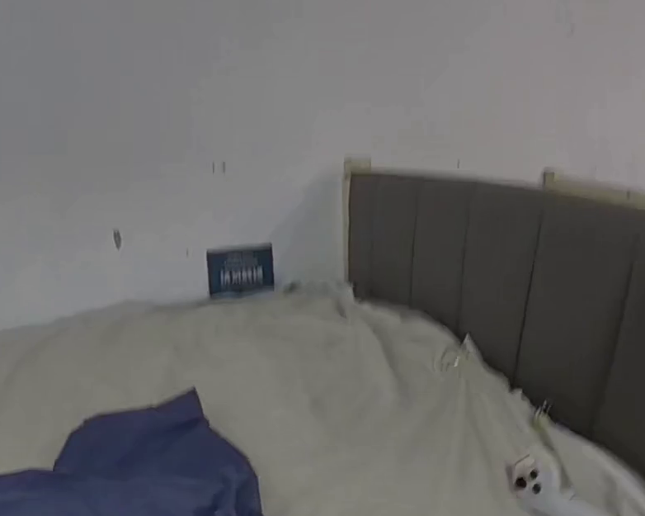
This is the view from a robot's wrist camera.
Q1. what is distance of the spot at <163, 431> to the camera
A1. Roughly 0.503 m.

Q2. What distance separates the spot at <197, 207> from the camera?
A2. Roughly 1.150 m.

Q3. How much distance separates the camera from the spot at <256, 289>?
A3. Roughly 1.243 m.

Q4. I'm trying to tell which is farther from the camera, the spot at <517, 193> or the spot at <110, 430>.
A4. The spot at <517, 193>.

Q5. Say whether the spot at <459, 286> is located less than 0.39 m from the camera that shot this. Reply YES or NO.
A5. NO.

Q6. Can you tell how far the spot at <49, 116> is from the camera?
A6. Roughly 0.962 m.

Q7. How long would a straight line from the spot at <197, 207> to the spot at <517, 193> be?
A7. Roughly 0.770 m.

